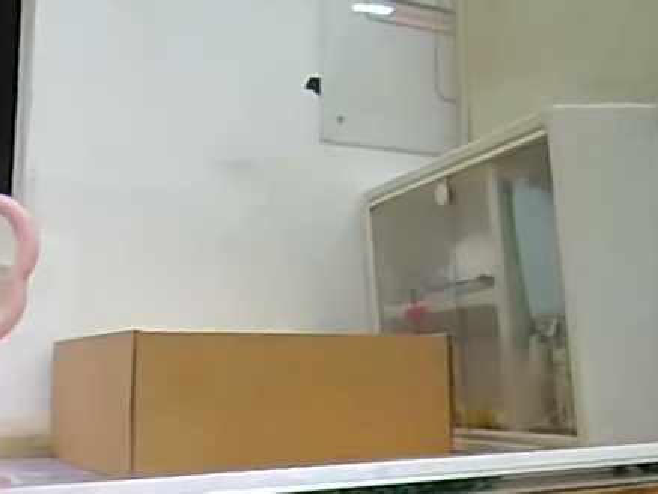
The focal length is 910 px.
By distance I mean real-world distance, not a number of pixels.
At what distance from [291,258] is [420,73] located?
0.279 metres

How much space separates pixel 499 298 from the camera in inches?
31.09

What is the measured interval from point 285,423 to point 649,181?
0.342 metres

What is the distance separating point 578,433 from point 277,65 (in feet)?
1.698

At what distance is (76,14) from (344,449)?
1.655 ft

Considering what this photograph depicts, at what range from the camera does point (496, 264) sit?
79.0cm

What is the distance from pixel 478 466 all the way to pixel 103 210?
21.35 inches

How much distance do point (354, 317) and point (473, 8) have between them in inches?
15.70

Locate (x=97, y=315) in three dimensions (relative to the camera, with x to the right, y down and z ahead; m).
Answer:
(-0.241, 0.071, 0.943)

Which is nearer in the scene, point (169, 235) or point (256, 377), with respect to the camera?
point (256, 377)

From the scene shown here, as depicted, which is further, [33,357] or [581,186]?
[33,357]

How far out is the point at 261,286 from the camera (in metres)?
0.989

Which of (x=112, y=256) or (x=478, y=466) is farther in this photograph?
(x=112, y=256)

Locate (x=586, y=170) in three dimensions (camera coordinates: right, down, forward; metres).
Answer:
(0.196, -0.058, 0.692)

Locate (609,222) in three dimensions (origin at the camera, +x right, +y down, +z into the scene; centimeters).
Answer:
(21.3, -1.9, 68.9)

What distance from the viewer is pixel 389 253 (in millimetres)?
958

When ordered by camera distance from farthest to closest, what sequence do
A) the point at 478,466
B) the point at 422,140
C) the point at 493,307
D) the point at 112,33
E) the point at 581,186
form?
1. the point at 422,140
2. the point at 112,33
3. the point at 493,307
4. the point at 581,186
5. the point at 478,466

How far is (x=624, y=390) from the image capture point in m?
0.667

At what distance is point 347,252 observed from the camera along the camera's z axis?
0.986 m

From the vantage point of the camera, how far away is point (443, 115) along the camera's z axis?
1.078 metres

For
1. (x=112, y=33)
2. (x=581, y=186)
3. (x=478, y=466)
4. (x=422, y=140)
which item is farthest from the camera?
(x=422, y=140)

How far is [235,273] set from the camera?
3.246 ft

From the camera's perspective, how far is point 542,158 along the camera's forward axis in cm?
71.3
